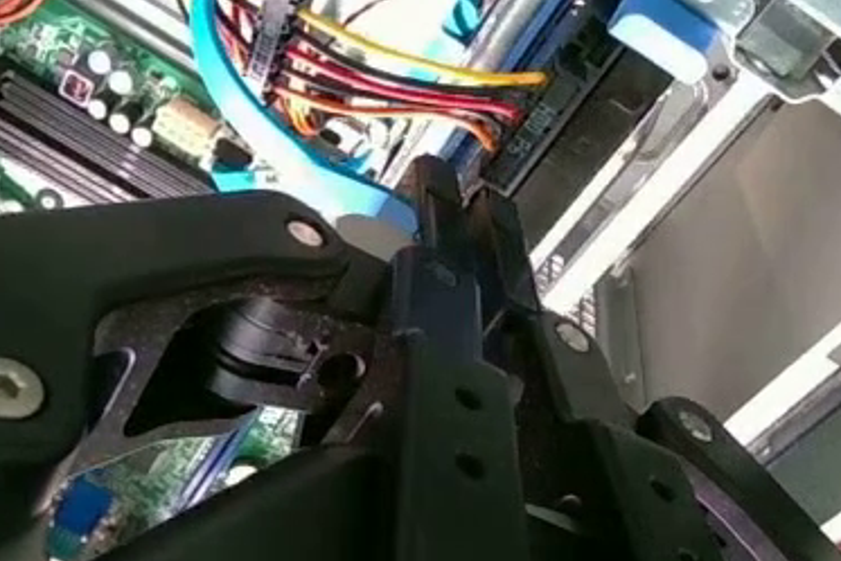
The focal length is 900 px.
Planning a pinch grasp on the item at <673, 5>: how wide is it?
11 mm, roughly.
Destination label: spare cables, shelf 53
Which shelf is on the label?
The label says shelf 53.
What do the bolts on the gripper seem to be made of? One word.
Metal
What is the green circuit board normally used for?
Connecting electronic components
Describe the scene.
A black gripper reaches into what looks like an open computer case. Behind it are a green circuit board, a bundle of yellow, red, black and orange wires, and a wide light-blue cable. Pale metal framing and a grey panel are on the right.
